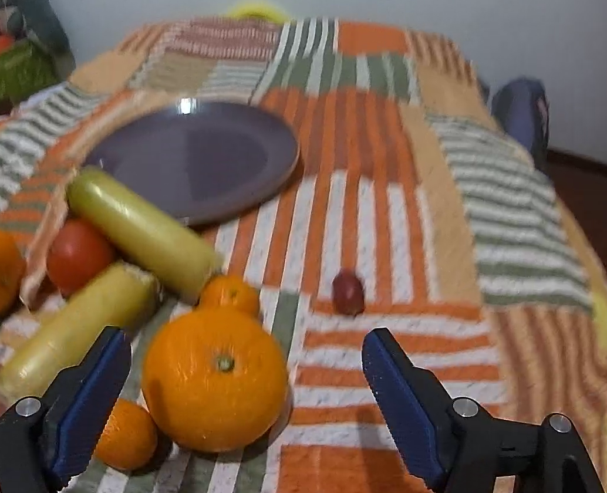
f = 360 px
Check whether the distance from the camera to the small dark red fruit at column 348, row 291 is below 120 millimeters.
No
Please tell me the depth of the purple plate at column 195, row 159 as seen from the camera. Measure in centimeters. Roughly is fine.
31 centimeters
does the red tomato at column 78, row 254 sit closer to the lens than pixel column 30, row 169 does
Yes
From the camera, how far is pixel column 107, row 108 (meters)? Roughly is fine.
0.40 meters
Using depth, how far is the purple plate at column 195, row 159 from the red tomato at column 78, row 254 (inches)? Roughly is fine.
6 inches
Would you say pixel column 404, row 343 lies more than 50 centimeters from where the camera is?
No
